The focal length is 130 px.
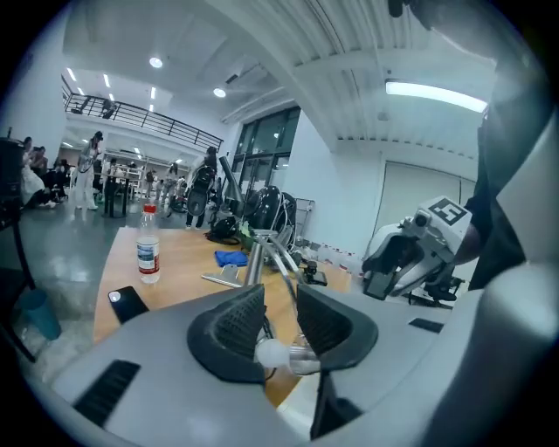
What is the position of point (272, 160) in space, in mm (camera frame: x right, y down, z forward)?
(-217, -2088, 4202)

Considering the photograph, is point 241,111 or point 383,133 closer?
point 383,133

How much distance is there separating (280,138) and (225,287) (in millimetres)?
4773

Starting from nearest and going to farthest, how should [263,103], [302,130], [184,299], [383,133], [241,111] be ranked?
[184,299], [383,133], [302,130], [263,103], [241,111]

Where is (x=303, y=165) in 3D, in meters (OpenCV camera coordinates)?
(0.614, -1.443, 3.175)

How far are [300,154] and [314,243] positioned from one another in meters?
2.31

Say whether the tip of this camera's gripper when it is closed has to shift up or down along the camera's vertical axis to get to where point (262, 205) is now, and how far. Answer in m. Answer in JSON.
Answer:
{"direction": "up", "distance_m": 0.146}

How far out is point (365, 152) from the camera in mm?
2358

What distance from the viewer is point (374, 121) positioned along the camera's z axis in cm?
165.9

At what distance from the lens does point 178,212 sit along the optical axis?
3257mm

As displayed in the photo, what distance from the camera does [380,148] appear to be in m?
2.17

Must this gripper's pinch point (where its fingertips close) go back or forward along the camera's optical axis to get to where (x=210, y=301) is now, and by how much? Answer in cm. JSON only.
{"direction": "back", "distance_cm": 4.2}

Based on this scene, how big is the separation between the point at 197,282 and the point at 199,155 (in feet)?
21.26

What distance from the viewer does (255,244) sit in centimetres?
20.1

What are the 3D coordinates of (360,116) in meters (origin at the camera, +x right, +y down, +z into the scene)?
(1.371, -1.791, 1.667)

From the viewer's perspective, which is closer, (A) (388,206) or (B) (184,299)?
(B) (184,299)

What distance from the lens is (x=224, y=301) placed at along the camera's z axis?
70mm

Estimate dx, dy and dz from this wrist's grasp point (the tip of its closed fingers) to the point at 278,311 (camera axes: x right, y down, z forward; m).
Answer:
(-0.012, 0.213, 0.237)

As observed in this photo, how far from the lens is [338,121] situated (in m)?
1.99

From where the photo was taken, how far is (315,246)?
2884mm

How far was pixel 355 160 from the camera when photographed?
2.50 metres

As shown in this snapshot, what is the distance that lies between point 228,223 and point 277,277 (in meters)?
0.55

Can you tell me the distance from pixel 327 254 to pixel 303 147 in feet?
8.96

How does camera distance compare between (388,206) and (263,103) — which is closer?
(388,206)

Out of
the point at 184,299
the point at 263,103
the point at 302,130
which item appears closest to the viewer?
the point at 184,299

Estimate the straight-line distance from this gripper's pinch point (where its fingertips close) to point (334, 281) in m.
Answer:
0.62

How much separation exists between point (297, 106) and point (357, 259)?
16.523ft
